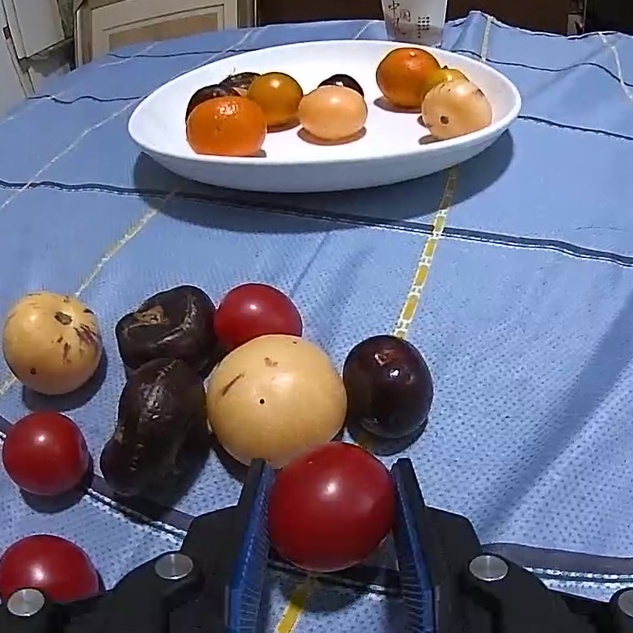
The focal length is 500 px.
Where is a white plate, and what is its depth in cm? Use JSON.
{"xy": [390, 153], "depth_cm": 21.1}
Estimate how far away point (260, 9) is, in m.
1.14
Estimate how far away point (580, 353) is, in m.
0.17
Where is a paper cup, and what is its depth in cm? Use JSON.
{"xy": [412, 3], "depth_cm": 38.2}
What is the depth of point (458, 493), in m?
0.14
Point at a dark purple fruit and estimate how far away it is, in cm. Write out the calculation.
Position in the image: (386, 371)
Edge pixels: (381, 336), (396, 438)
Size in the image = sqrt((396 - 381)**2 + (438 - 336)**2) = 103 px
Actual size ~ 3.2 cm
Distance from the camera = focal length * actual size / size in the image = 500 * 3.2 / 103 = 15.5 cm
